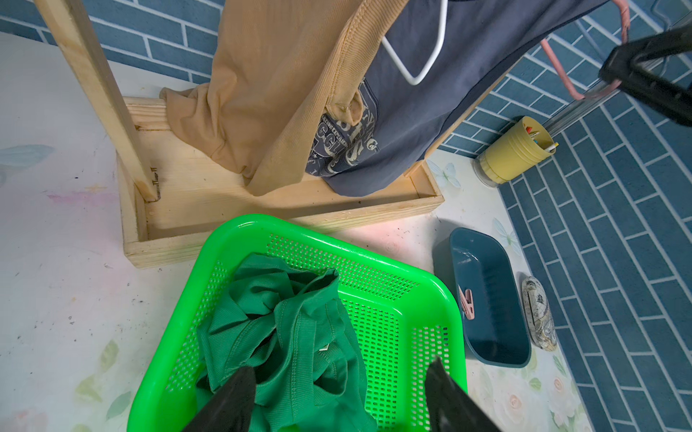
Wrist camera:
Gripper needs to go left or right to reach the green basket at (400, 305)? Right
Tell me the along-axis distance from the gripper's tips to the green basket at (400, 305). Approximately 26.9 centimetres
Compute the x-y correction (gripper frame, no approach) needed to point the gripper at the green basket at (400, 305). Right: 11.1 centimetres / down: 21.7 centimetres
